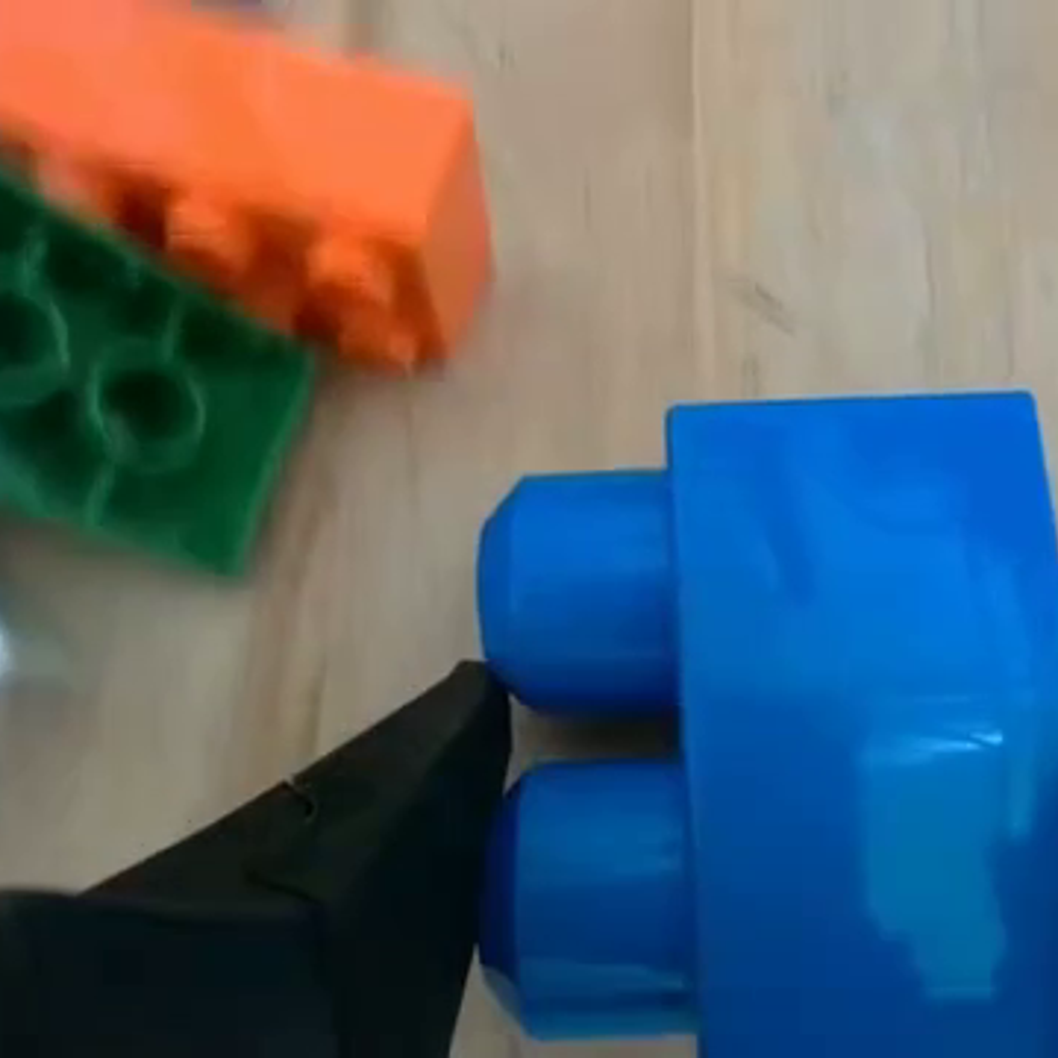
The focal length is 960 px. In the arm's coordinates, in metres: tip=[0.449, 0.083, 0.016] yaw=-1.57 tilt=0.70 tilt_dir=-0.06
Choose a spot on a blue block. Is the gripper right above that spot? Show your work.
Blue block: at (865, 706)
Where the gripper would land: (757, 694)
Offset right in the image ≈ 0.007 m
Offset up in the image ≈ -0.005 m
Image right, in the arm's axes = (cos(yaw), sin(yaw)) = (cos(-1.57), sin(-1.57)) = (0.001, -1.000)
Image up, in the arm's axes = (-sin(yaw), cos(yaw)) = (1.000, 0.001)
Move = offset right * image right + offset up * image up = 0.007 * (0.001, -1.000) + (-0.005) * (1.000, 0.001) = (-0.005, -0.007) m
New position = tip + move = (0.449, 0.083) + (-0.005, -0.007) = (0.444, 0.076) m
Distance to move = sqrt((-0.005)^2 + (-0.007)^2) = 0.009 m
Lined up (within 0.02 m)? 0.009 < 0.02, so yes
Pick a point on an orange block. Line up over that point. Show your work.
Orange block: at (163, 148)
Where the gripper would land: (757, 694)
Offset right in the image ≈ -0.064 m
Offset up in the image ≈ 0.050 m
Image right, in the arm's axes = (cos(yaw), sin(yaw)) = (cos(-1.57), sin(-1.57)) = (0.001, -1.000)
Image up, in the arm's axes = (-sin(yaw), cos(yaw)) = (1.000, 0.001)
Move = offset right * image right + offset up * image up = -0.064 * (0.001, -1.000) + 0.050 * (1.000, 0.001) = (0.050, 0.064) m
New position = tip + move = (0.449, 0.083) + (0.050, 0.064) = (0.499, 0.147) m
Distance to move = sqrt(0.050^2 + 0.064^2) = 0.081 m
Lined up already (within 0.02 m)? 0.081 >= 0.02, so no
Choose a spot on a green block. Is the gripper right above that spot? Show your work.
Green block: at (16, 351)
Where the gripper would land: (757, 694)
Offset right in the image ≈ -0.077 m
Offset up in the image ≈ 0.029 m
Image right, in the arm's axes = (cos(yaw), sin(yaw)) = (cos(-1.57), sin(-1.57)) = (0.001, -1.000)
Image up, in the arm's axes = (-sin(yaw), cos(yaw)) = (1.000, 0.001)
Move = offset right * image right + offset up * image up = -0.077 * (0.001, -1.000) + 0.029 * (1.000, 0.001) = (0.029, 0.077) m
New position = tip + move = (0.449, 0.083) + (0.029, 0.077) = (0.478, 0.160) m
Distance to move = sqrt(0.029^2 + 0.077^2) = 0.082 m
Lined up (within 0.02 m)? 0.082 >= 0.02, so no
